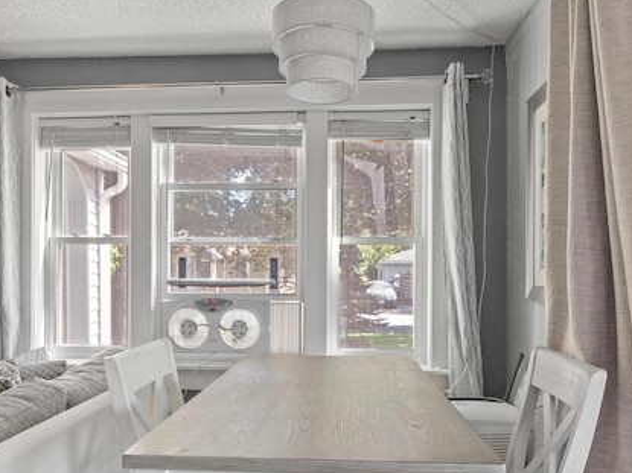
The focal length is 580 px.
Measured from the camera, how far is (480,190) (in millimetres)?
3169

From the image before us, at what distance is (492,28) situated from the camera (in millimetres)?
2983

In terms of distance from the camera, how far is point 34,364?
268cm

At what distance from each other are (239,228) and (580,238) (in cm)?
211

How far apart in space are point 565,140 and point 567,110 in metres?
0.10

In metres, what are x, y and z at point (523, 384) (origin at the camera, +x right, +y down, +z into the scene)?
(0.84, 0.60, 2.32)

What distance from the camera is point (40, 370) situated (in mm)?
2569

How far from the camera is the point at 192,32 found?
305 cm

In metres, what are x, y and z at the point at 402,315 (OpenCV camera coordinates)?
(0.50, 0.46, 3.29)

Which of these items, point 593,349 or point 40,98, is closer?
point 593,349

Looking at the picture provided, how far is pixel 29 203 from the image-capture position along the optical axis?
3.35 m

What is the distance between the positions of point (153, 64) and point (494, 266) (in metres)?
2.23

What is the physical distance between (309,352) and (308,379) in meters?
1.32

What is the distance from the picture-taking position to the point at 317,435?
1.27 metres

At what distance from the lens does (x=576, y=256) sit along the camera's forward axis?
1.64 metres

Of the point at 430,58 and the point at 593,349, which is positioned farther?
the point at 430,58

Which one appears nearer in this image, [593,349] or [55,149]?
[593,349]

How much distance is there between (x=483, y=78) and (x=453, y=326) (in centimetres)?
133

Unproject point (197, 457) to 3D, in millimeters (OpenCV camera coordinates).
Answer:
(-237, 441, 1129)

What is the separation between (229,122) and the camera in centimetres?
332

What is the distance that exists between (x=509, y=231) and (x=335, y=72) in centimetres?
185
